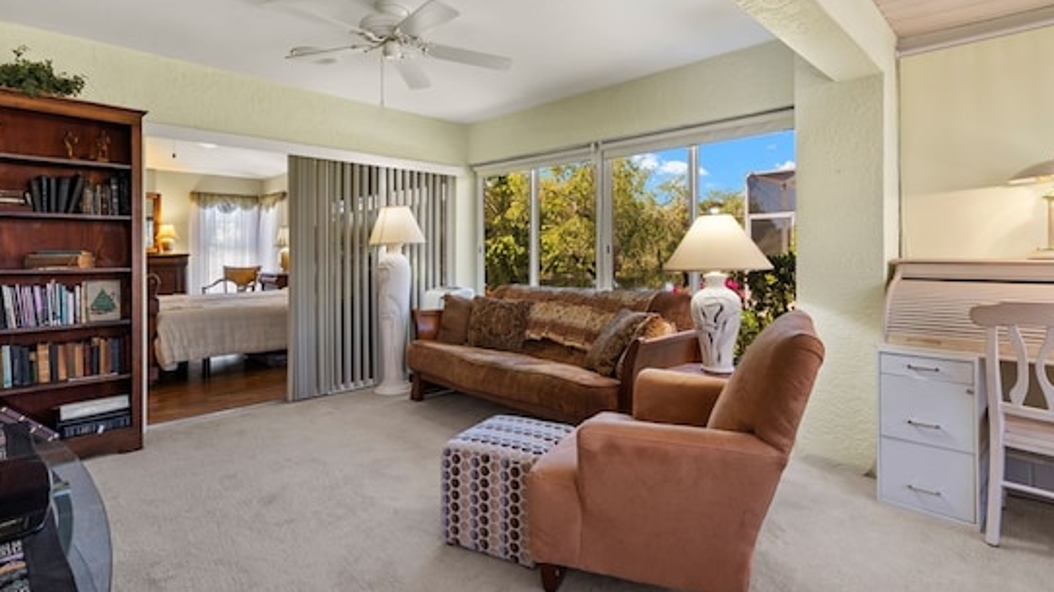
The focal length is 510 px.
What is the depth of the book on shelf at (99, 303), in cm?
312.3
